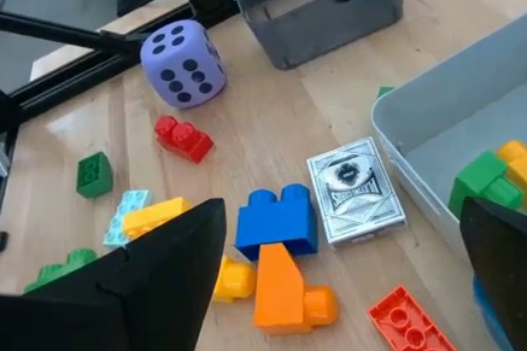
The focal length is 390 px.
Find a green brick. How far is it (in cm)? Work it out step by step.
Position in the image: (94, 169)
Opposite edges: (94, 154), (94, 197)
Apparent span = 197 − 154 = 43 px
Actual span ≈ 5.2 cm
Depth = focal length × actual span ÷ apparent span = 390 × 5.2 ÷ 43 = 47.2 cm
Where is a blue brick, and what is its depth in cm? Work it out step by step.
Position in the image: (274, 221)
Opposite edges: (238, 226), (315, 217)
Apparent span = √((315 − 238)² + (226 − 217)²) = 78 px
Actual span ≈ 6.6 cm
Depth = focal length × actual span ÷ apparent span = 390 × 6.6 ÷ 78 = 33.0 cm
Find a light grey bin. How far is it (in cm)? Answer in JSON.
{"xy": [480, 101], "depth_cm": 35.9}
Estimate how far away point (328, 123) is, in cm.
41.7
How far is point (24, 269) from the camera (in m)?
0.421
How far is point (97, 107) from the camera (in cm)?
57.4
